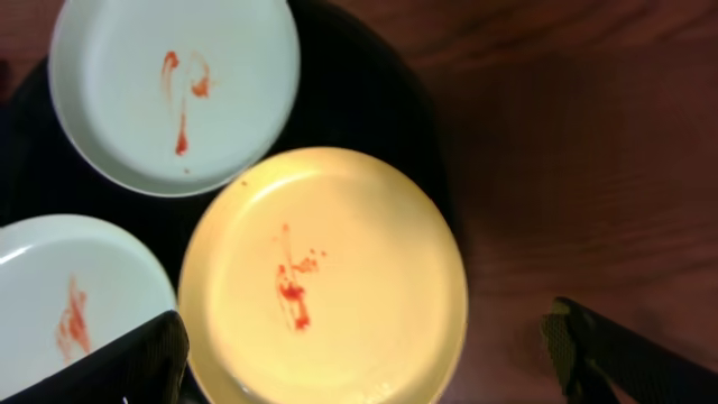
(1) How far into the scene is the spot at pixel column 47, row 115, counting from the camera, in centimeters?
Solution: 28.9 cm.
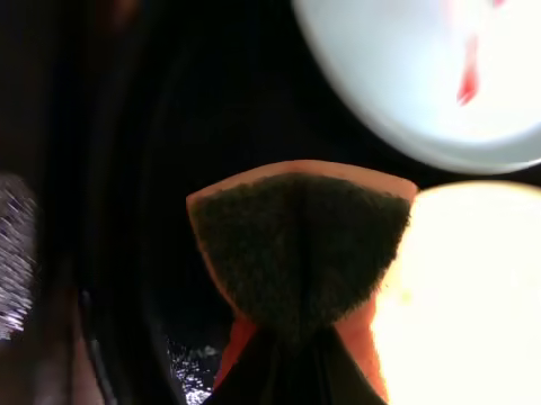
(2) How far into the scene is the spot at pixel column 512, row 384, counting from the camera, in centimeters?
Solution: 15.8 cm.
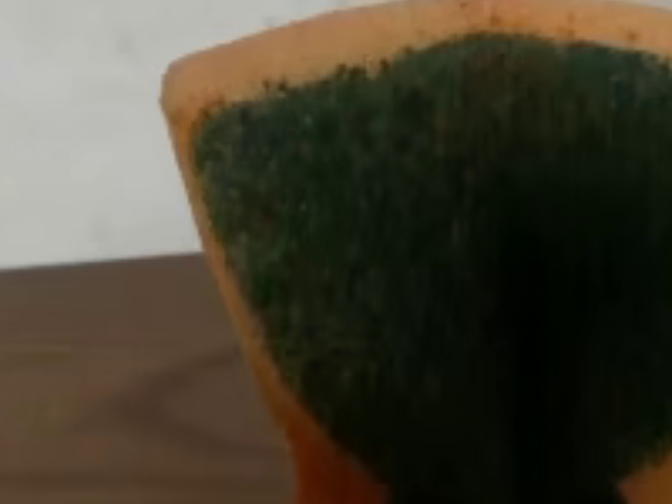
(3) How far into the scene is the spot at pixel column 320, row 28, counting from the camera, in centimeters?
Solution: 50.8 cm.
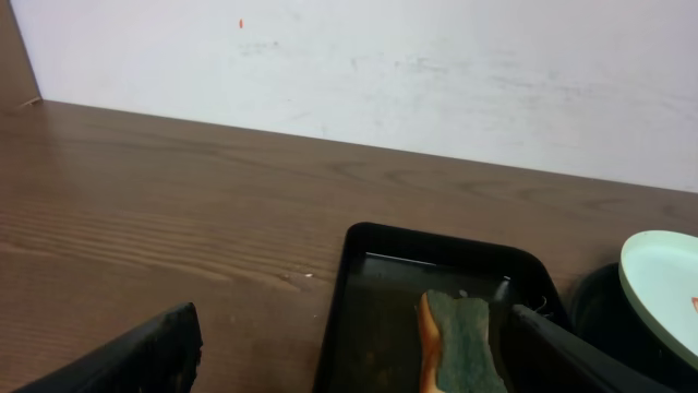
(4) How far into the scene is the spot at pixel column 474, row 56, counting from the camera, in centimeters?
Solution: 52.8 cm.
